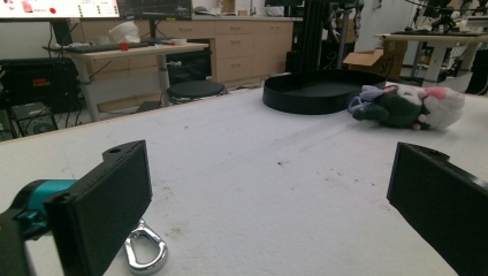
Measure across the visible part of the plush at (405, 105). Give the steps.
Actual size: about 5.4 cm
Endpoints: (404, 127), (407, 87)
Size in pixels = sqrt((407 - 404)^2 + (127 - 87)^2) = 40 px
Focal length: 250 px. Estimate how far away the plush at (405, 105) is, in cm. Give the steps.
Distance from the camera = focal length * actual size / size in pixels = 250 * 5.4 / 40 = 33.8 cm
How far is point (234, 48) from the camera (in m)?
2.833
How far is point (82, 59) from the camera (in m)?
1.237
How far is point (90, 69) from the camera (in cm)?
179.5
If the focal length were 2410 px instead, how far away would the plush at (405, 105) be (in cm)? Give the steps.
Distance from the camera = focal length * actual size / size in pixels = 2410 * 5.4 / 40 = 325.4 cm
